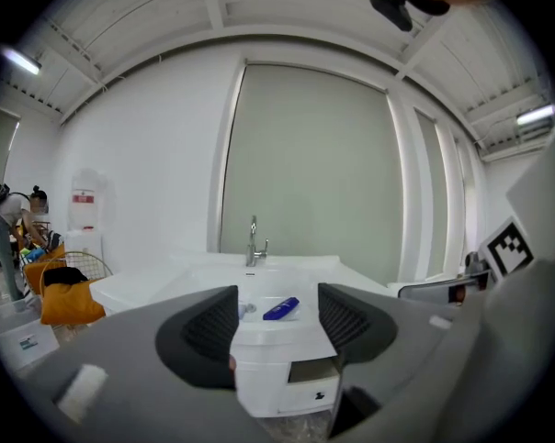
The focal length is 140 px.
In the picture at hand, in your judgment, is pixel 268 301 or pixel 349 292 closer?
pixel 349 292

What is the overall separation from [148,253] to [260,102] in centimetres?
136.2

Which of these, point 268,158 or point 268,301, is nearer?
point 268,301

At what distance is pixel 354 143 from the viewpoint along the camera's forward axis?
3.061 feet

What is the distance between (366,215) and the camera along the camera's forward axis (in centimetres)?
93.7

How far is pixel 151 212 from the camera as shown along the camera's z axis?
675 mm

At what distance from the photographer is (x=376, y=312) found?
0.047m

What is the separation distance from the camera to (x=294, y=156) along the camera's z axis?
35.55 inches

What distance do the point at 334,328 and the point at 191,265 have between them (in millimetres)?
730

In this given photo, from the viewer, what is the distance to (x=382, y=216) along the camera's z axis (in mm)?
948

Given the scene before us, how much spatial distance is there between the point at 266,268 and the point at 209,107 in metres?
1.064

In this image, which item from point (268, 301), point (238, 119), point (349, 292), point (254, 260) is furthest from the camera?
point (238, 119)

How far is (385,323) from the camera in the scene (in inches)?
1.53

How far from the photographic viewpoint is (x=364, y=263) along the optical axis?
936 mm

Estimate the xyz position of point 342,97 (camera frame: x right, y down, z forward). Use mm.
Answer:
(592, -1124, 929)

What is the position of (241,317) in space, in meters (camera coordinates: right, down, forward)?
(-0.133, 0.359, 0.444)

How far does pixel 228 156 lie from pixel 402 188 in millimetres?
1456

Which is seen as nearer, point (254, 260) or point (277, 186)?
point (254, 260)

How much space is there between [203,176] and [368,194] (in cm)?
113.4

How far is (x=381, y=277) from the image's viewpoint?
0.950 metres

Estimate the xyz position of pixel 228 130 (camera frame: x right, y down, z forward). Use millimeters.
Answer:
(-351, -653, 850)

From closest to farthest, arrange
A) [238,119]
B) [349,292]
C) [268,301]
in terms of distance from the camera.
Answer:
[349,292]
[268,301]
[238,119]

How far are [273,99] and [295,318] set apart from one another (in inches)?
56.38
